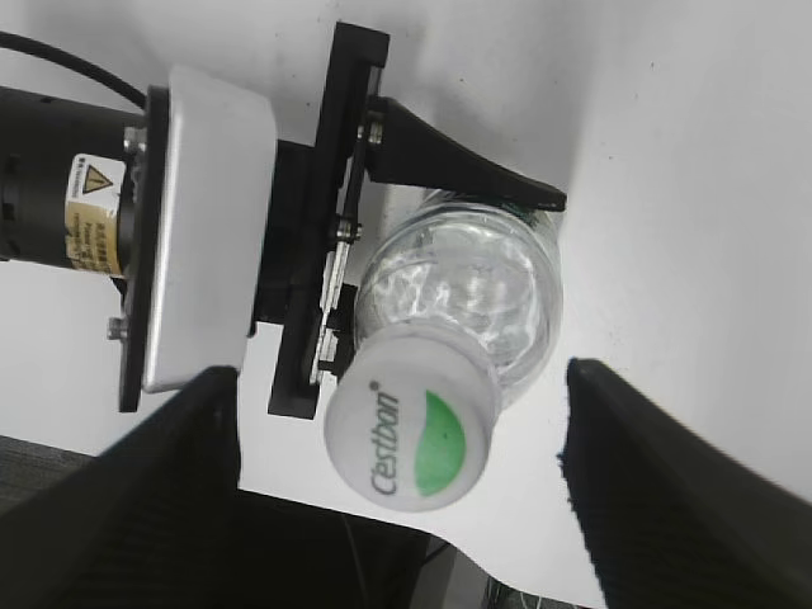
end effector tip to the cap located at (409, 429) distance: 0.9 centimetres
